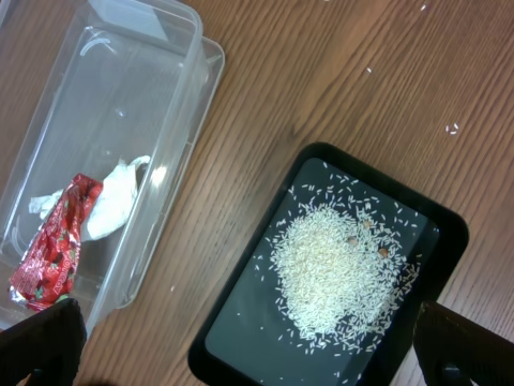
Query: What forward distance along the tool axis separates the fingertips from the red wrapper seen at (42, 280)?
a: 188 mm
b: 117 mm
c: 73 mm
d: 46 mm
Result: a: 188 mm
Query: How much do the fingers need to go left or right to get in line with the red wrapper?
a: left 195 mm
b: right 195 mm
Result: a: left 195 mm
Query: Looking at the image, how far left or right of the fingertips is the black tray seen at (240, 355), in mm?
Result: left 10 mm
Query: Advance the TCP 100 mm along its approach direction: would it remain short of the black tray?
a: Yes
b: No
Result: a: Yes
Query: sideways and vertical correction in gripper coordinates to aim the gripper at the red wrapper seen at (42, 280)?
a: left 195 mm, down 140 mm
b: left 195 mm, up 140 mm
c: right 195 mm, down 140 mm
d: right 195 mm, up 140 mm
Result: a: left 195 mm, down 140 mm
